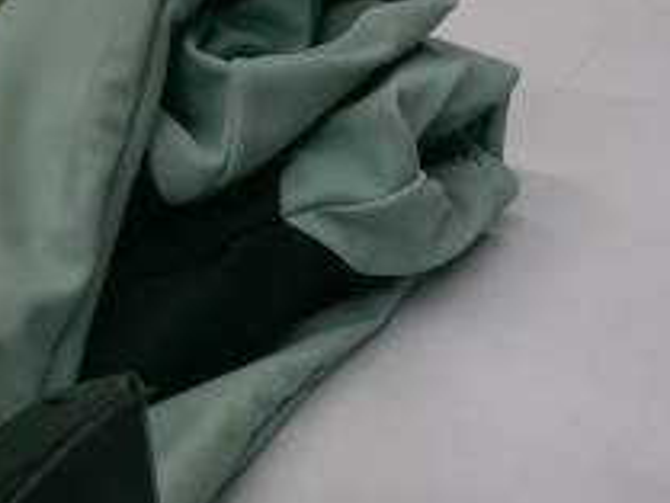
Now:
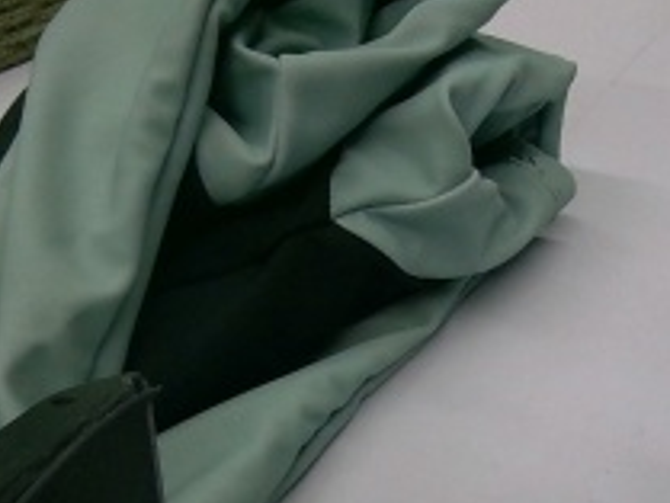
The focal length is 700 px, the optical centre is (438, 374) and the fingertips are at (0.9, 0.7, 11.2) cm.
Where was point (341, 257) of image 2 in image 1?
[291, 255]
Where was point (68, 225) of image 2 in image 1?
[22, 223]
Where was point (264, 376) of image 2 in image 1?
[217, 369]
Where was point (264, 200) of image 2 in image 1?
[217, 200]
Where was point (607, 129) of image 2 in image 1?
[551, 132]
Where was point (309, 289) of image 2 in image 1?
[257, 279]
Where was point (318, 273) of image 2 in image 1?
[269, 270]
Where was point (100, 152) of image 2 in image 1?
[53, 149]
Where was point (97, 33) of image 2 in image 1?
[46, 27]
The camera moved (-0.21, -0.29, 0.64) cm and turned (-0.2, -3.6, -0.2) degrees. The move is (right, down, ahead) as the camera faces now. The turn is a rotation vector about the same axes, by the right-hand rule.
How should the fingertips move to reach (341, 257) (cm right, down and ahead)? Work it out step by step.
Same point in image 1: (291, 255)
Lens distortion: small
Without the rotation = (291, 255) rotated by (0.2, 3.6, 0.2) degrees = (337, 253)
Parallax in x = 337 - 341 = -4 px, too small to triangulate
Depth by eye: about 16.2 cm
Right of the camera = (x - centre x) * depth / focal length = (341 - 438) * 16.2 / 700 = -2.2 cm
Down from the camera = (y - centre y) * depth / focal length = (257 - 374) * 16.2 / 700 = -2.7 cm
From the fingertips = (right, down, depth) - fingertips = (-2.2, -2.7, 16.2) - (0.9, 0.7, 11.2) = (-3.1, -3.4, 5.0) cm
Would the fingertips close on that exact spot? no
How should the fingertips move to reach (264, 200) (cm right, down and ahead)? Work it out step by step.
Same point in image 1: (217, 200)
Lens distortion: small
Without the rotation = (217, 200) rotated by (0.2, 3.6, 0.2) degrees = (265, 200)
Parallax in x = 265 - 264 = 1 px, too small to triangulate
Depth by eye: about 15.9 cm
Right of the camera = (x - centre x) * depth / focal length = (264 - 438) * 15.9 / 700 = -4.0 cm
Down from the camera = (y - centre y) * depth / focal length = (200 - 374) * 15.9 / 700 = -4.0 cm
From the fingertips = (right, down, depth) - fingertips = (-4.0, -4.0, 15.9) - (0.9, 0.7, 11.2) = (-4.9, -4.7, 4.7) cm
Would the fingertips close on that exact spot? no
